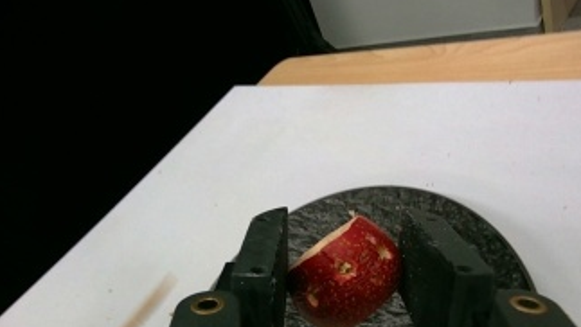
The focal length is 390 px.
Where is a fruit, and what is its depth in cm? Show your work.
Pixel: (342, 275)
Edge pixels: (300, 313), (391, 240)
Span in pixels = √((391 - 300)² + (313 - 240)²) = 117 px
Physical span ≈ 2.9 cm
Depth = focal length × physical span / span in pixels = 390 × 2.9 / 117 = 9.7 cm
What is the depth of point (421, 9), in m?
1.473
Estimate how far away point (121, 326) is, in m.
0.344
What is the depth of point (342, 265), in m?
0.090
